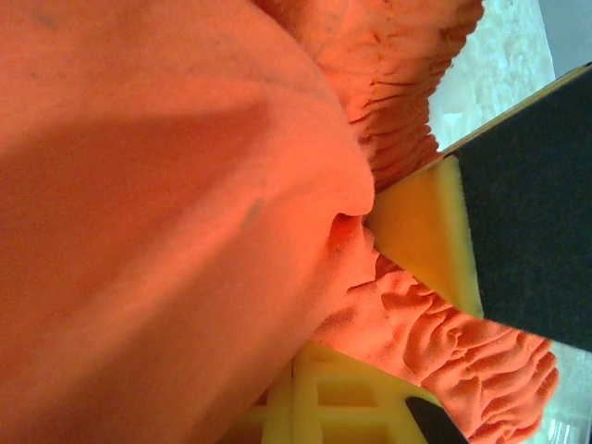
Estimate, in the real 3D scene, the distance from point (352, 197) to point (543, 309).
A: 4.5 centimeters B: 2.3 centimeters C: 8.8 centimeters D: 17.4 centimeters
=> A
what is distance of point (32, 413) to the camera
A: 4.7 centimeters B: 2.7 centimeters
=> A
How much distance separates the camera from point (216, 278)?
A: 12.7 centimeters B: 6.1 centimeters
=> B
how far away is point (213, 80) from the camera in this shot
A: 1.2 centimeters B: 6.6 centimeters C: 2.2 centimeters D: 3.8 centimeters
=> B
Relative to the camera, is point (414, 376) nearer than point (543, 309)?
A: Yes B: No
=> B
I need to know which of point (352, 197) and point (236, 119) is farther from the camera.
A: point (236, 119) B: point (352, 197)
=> B
